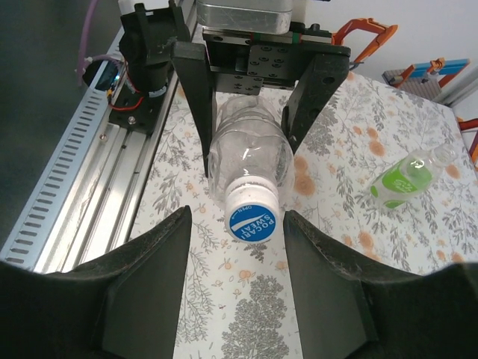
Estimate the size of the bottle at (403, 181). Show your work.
Actual size: about 14.7 cm
Opposite edges: (376, 202), (452, 146)
Size in the image = sqrt((452 - 376)^2 + (202 - 146)^2) = 94 px
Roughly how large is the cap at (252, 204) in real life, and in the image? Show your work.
Actual size: about 3.6 cm
Opposite edges: (252, 176), (252, 242)
Size in the image = 242 - 176 = 66 px
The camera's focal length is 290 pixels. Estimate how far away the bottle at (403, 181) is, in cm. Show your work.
Depth = focal length * actual size / size in the image = 290 * 14.7 / 94 = 45.4 cm
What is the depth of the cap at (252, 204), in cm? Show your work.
Depth = focal length * actual size / size in the image = 290 * 3.6 / 66 = 15.8 cm
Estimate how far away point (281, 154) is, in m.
0.192
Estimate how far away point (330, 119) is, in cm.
62.4
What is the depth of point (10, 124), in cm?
41.3
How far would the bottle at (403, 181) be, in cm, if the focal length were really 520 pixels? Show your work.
Depth = focal length * actual size / size in the image = 520 * 14.7 / 94 = 81.3 cm
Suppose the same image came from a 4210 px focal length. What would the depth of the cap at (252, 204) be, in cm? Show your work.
Depth = focal length * actual size / size in the image = 4210 * 3.6 / 66 = 229.6 cm
